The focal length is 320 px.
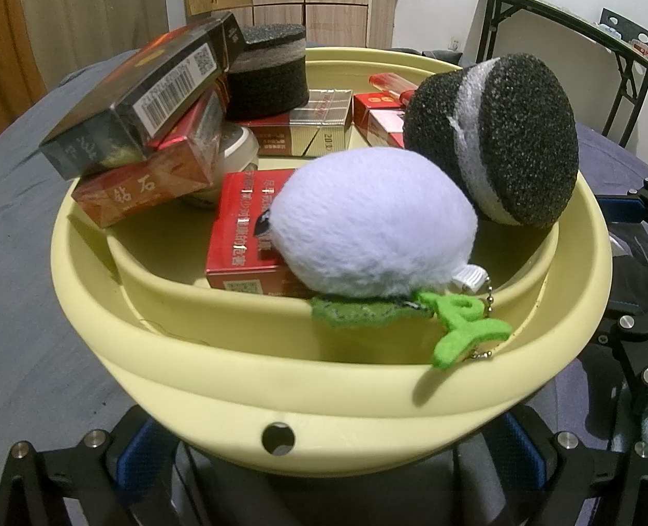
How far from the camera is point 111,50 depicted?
1.057m

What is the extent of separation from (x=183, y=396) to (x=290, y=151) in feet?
0.463

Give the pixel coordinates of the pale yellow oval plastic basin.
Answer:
(335, 386)

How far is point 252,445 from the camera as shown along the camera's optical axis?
2.02 inches

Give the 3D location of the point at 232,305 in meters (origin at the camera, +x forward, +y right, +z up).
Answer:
(0.073, -0.022, -0.010)

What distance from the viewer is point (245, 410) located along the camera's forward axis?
0.054 metres

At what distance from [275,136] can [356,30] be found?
1.615m

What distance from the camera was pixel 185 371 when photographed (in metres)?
0.056

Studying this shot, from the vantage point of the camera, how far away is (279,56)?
134mm

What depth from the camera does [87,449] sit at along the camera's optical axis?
5.3 centimetres

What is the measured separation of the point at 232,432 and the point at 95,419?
94 millimetres

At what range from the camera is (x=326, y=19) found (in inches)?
51.04

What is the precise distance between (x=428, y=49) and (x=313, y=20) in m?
0.725

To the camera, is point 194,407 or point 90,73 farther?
point 90,73

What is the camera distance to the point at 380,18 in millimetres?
1308

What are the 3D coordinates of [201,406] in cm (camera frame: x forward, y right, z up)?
(5.5, -2.5, -2.8)

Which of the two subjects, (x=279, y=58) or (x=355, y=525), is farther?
(x=279, y=58)
